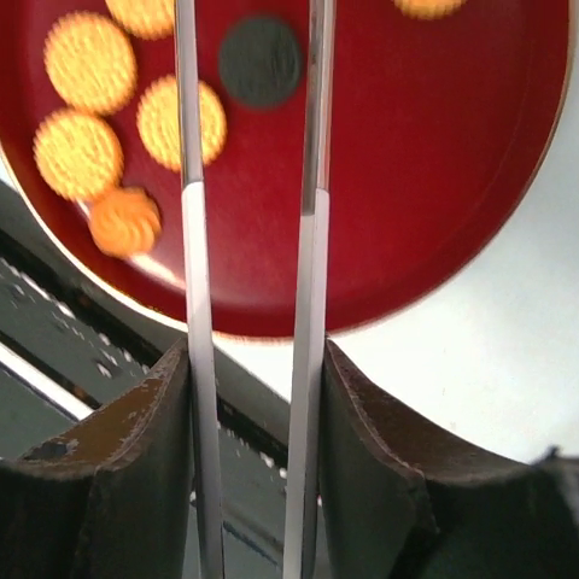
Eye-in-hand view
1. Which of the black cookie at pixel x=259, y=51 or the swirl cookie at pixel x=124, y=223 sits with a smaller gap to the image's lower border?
the swirl cookie
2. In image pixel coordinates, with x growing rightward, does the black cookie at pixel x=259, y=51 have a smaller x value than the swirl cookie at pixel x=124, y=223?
no
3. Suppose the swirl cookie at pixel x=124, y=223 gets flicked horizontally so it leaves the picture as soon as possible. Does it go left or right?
left
